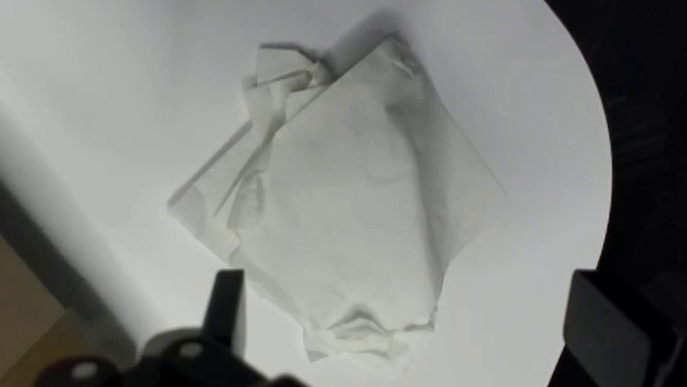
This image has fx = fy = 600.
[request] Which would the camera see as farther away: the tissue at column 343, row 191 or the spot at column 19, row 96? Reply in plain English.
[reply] When the tissue at column 343, row 191 and the spot at column 19, row 96 are compared by camera distance, the farther is the tissue at column 343, row 191.
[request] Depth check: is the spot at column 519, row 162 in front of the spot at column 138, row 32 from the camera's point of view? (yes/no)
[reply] no
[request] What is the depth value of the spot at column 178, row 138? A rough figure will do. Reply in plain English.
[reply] Seen from the camera, the spot at column 178, row 138 lies at a depth of 26cm.
